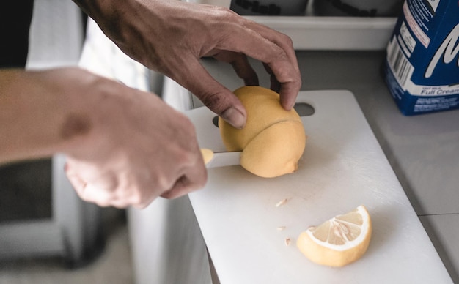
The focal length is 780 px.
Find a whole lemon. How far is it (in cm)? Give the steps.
Location: (265, 134)
Opposite edges: (243, 86), (284, 173)
Apparent size = √((284 − 243)² + (173 − 86)²) = 96 px
Real size ≈ 8.5 cm
Depth = focal length × real size / apparent size = 780 × 8.5 / 96 = 69.1 cm
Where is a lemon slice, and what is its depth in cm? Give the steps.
Location: (337, 238)
Opposite edges: (303, 253), (371, 224)
Apparent size = √((371 − 303)² + (253 − 224)²) = 74 px
Real size ≈ 6.2 cm
Depth = focal length × real size / apparent size = 780 × 6.2 / 74 = 65.4 cm
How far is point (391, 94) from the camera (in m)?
0.807
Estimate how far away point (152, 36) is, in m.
0.685
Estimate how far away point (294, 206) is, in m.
0.694
